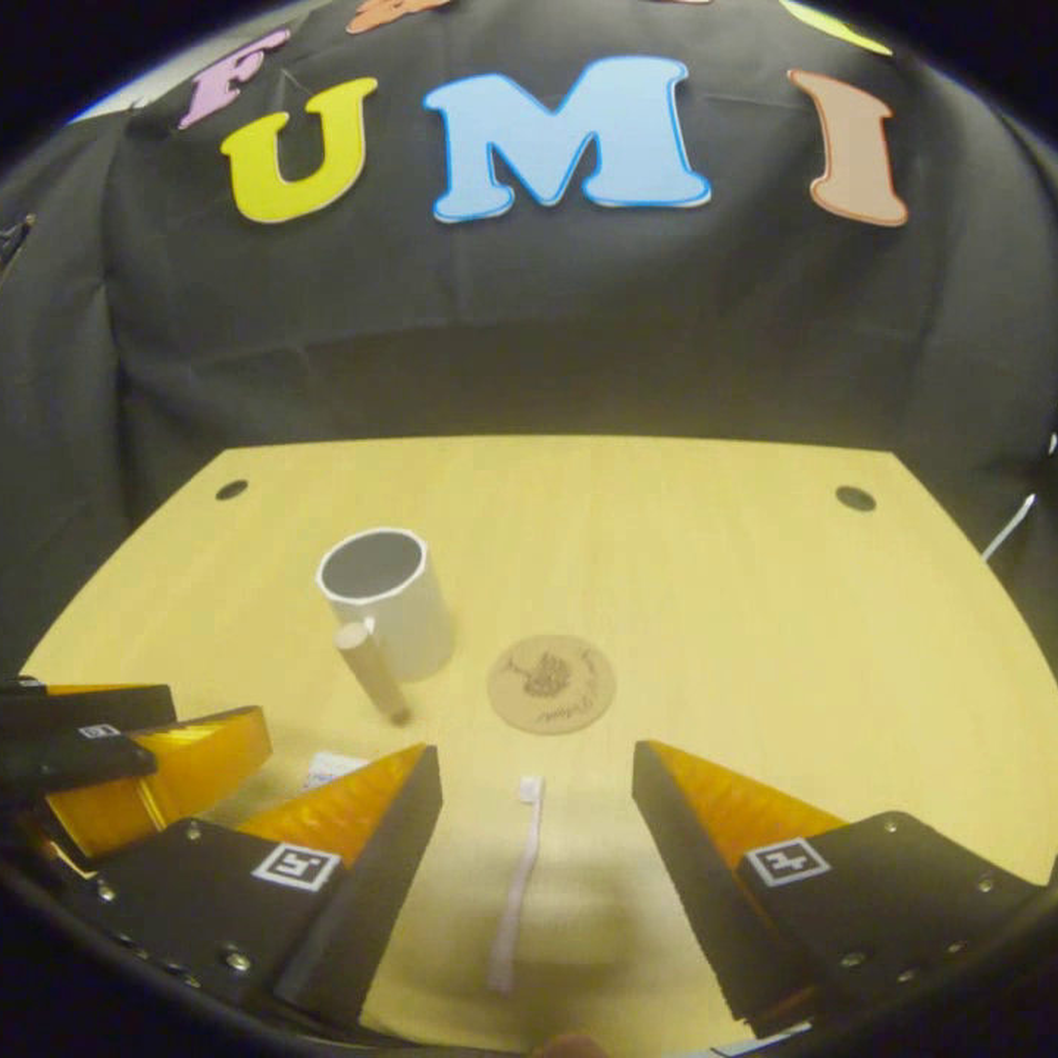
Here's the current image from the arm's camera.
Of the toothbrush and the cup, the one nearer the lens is the toothbrush.
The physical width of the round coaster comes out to 8.0 centimeters.
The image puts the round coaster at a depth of 28.9 centimeters.
